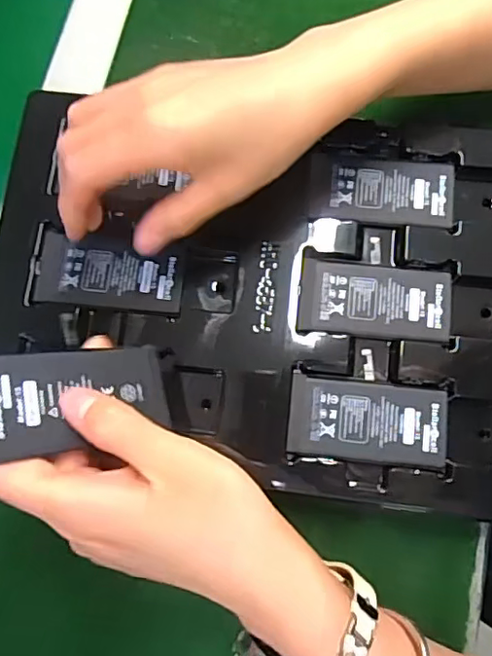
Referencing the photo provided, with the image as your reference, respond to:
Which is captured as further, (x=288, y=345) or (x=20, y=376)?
(x=288, y=345)

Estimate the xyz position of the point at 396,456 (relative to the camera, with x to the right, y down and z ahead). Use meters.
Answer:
(0.082, 0.070, 0.313)

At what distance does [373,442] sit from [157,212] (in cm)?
17.0

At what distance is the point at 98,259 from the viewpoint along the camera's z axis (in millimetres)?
338

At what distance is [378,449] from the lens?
313 millimetres

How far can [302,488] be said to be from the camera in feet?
1.016

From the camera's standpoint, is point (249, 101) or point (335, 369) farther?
point (335, 369)

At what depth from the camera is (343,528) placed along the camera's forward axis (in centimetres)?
33.2

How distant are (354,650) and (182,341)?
0.173m

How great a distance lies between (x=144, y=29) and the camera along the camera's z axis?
39.8 cm

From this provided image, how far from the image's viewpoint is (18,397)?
240mm

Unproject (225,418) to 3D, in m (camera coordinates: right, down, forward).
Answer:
(-0.012, 0.050, 0.321)

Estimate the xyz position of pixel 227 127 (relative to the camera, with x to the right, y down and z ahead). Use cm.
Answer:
(-0.9, -9.2, 25.5)

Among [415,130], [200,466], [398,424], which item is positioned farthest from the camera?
[415,130]

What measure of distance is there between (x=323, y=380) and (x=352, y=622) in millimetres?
123

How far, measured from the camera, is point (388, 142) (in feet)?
1.145

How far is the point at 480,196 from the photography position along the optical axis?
34.7 cm

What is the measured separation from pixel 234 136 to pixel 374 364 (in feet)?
0.496

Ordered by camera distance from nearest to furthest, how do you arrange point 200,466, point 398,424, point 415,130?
point 200,466, point 398,424, point 415,130

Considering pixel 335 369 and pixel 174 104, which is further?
pixel 335 369

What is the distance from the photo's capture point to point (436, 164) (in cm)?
34.5

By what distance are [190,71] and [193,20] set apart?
0.526ft

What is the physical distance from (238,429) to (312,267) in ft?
0.343
